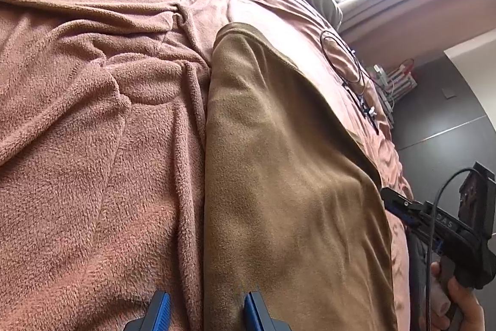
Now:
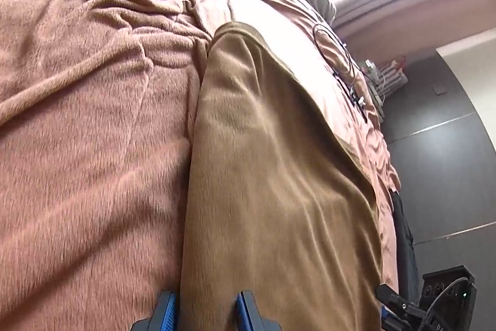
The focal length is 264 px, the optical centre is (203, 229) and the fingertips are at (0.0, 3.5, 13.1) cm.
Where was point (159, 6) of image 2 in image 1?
[141, 26]
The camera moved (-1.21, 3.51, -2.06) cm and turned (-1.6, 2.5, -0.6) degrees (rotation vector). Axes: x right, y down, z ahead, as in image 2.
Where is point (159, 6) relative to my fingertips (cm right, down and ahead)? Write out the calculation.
Match in image 1: (141, 26)
Lens distortion: large, but it has little effect on this depth
Corrected for the turn = (141, 26) rotated by (1.6, -2.5, 0.6) degrees = (129, 11)
Shift in x = 129 - 159 = -30 px
Pixels from centre = 129 - 203 = -74 px
Depth = (focal length × move right - pixels from centre × move ahead) / shift = (264 × (-1.21) - (-74) × (-2.06)) / (-30) = (-319.44 - 152.44) / (-30) = -471.88 / (-30) = 15.7 cm
Right of the camera ≈ -3.7 cm
Down from the camera ≈ -18.4 cm
Offset = (right, down, depth) - fingertips = (-3.7, -18.4, 15.7) - (0.0, 3.5, 13.1) = (-3.7, -21.9, 2.6) cm
If I closed now, would that point be between the fingertips? no
